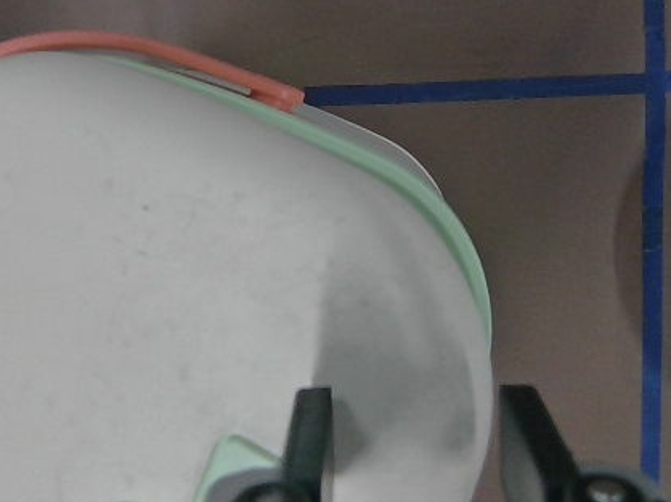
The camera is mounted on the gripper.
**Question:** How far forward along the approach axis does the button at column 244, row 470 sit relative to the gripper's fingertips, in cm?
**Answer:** It's 1.1cm.

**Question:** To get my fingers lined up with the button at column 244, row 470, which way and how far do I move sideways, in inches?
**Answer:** About 1.5in left, I think.

